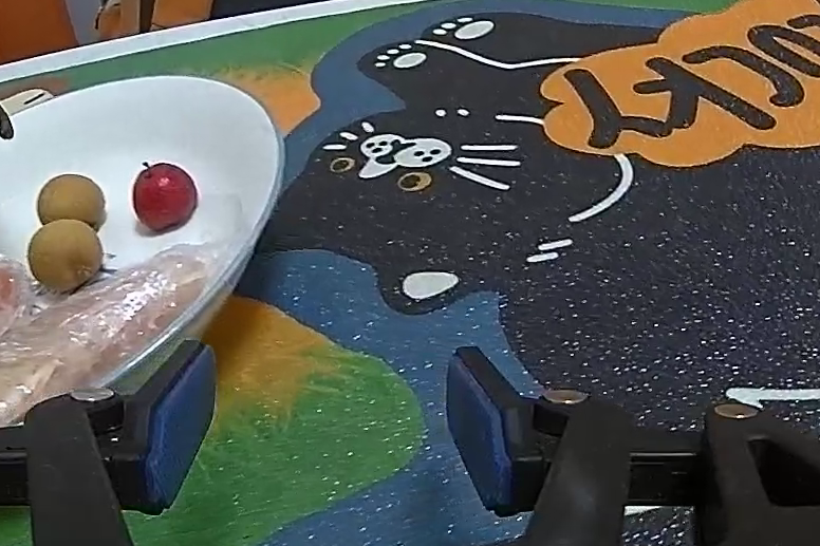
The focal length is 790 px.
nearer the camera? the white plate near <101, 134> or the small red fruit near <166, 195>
the small red fruit
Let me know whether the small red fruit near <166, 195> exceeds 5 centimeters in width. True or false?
false
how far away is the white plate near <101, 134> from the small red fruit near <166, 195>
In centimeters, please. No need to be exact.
approx. 7 centimeters
